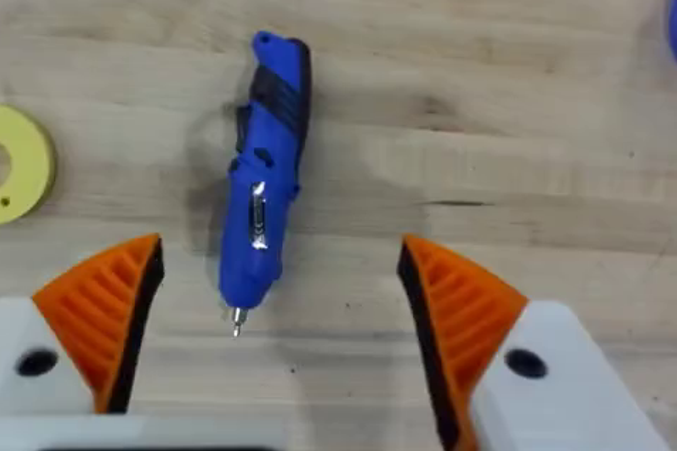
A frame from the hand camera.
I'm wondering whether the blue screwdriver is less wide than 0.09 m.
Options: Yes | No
Yes
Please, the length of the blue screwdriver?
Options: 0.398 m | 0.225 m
0.225 m
